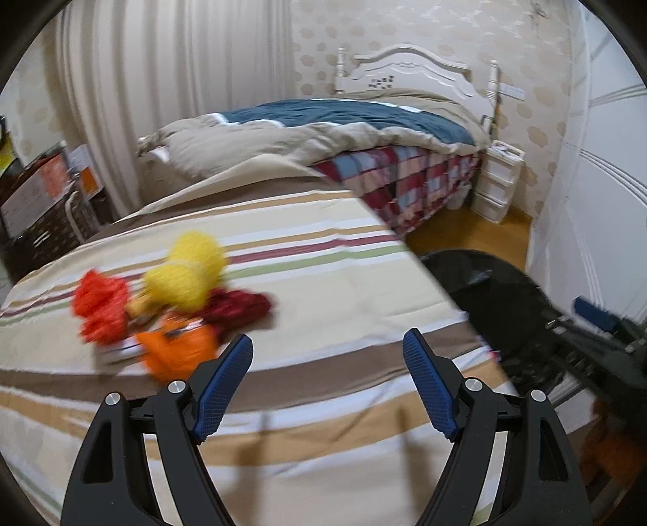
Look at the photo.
**Question:** The surface at 129,353 — depth?
**Answer:** 14.1 cm.

**Question:** The surface at 456,153 is how far from the camera?
**Answer:** 96.8 cm.

**Question:** please estimate depth for the surface at 255,468
**Answer:** 10.2 cm.

**Question:** Between the surface at 296,340 and the surface at 407,166, which is nearer the lens?
**Answer:** The surface at 296,340.

**Question:** Which object has the greater depth, the surface at 425,149 or the surface at 241,107?
**Answer:** The surface at 241,107.

